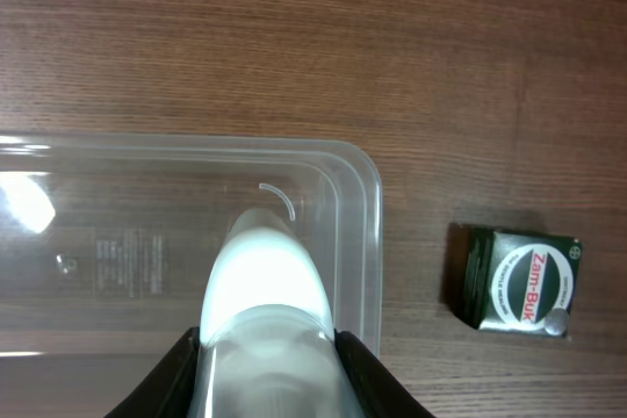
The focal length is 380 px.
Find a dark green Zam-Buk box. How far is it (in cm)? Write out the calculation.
Position in the image: (523, 262)
Edge pixels: (465, 276), (574, 289)
Size in the image = √((574 - 465)² + (289 - 276)²) = 110 px
True size ≈ 6.6 cm
Depth = focal length · true size / size in the image = 380 · 6.6 / 110 = 22.8 cm
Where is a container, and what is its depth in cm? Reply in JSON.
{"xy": [71, 224], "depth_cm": 22.7}
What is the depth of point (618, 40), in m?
0.26
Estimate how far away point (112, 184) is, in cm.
22.8
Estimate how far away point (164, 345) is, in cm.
23.6
